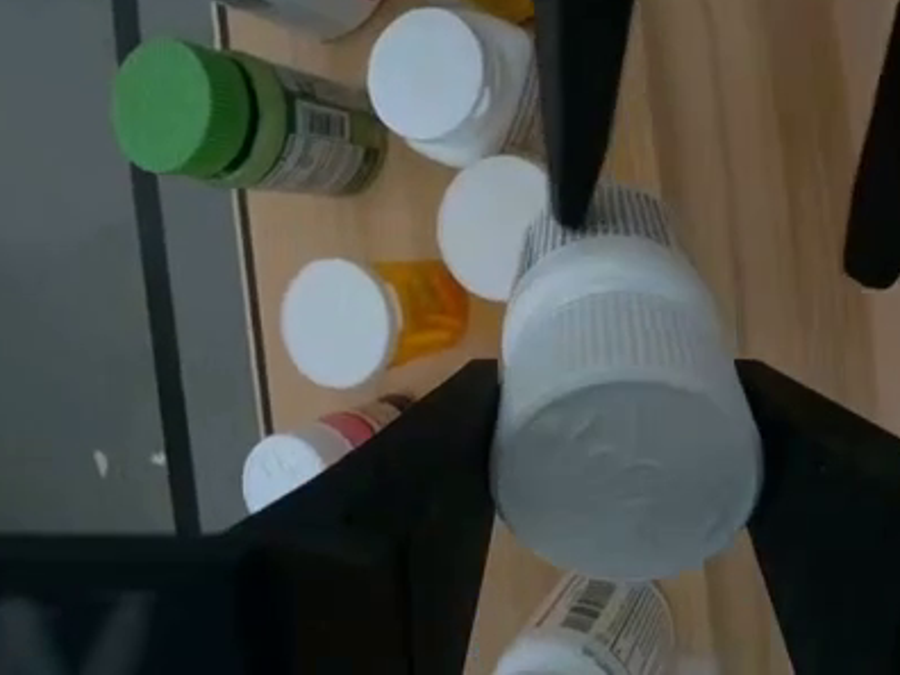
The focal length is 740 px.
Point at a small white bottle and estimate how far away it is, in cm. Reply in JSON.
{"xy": [453, 64], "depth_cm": 21.2}
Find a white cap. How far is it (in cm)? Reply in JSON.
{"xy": [337, 310], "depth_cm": 24.9}
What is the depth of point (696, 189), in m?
0.317
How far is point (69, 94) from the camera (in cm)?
162.0
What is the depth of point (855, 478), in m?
0.071
